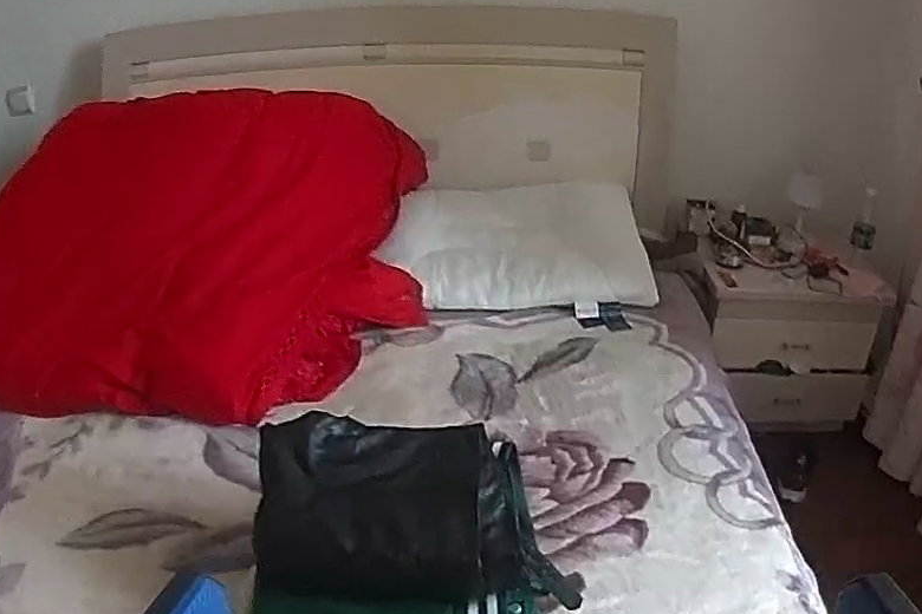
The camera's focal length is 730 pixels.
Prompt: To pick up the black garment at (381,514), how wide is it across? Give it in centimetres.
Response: Approximately 22.5 cm.

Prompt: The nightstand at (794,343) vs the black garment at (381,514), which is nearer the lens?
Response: The black garment.

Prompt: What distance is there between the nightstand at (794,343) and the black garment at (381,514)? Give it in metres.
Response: Somewhere around 1.502 m.

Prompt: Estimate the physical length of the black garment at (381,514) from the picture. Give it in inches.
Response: My estimate is 14.0 in.

